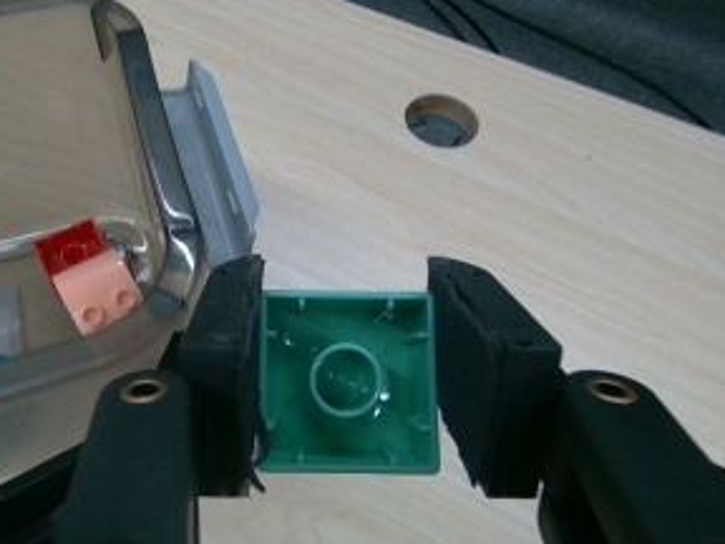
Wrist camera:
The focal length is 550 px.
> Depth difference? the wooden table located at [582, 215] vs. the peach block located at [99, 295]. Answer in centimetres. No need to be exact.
11 centimetres
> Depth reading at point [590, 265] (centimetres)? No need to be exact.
33 centimetres
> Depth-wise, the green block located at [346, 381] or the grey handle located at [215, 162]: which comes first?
the green block
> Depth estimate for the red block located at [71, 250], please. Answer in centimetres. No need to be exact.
26 centimetres
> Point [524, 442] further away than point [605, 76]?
no
